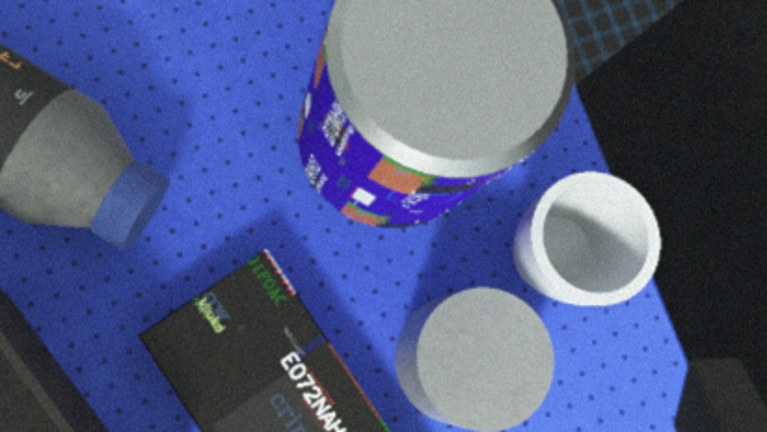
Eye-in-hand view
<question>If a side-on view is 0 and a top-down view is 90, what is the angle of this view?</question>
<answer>approx. 77 deg</answer>
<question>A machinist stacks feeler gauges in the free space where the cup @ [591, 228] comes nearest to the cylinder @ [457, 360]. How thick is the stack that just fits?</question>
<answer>approx. 1cm</answer>
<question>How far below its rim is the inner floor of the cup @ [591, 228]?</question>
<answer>approx. 4cm</answer>
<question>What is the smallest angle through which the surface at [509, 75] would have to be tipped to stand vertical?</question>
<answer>approx. 90 deg</answer>
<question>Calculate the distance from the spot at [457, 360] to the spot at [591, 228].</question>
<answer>approx. 8cm</answer>
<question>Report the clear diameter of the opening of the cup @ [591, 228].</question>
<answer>approx. 4cm</answer>
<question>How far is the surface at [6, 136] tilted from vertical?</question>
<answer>approx. 79 deg</answer>
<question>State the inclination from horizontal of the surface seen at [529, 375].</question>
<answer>approx. 0 deg</answer>
